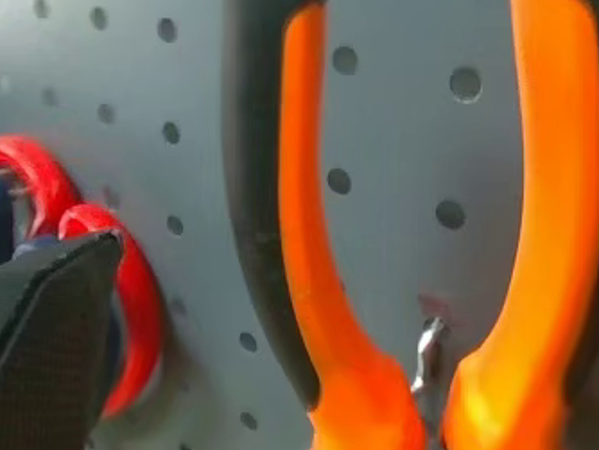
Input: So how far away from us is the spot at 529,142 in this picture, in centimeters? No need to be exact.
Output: around 9 cm
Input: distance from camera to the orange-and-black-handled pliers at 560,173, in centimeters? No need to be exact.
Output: around 9 cm
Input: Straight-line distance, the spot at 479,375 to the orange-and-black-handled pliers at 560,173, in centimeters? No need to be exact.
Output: around 3 cm
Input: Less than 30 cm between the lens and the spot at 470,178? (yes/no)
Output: yes
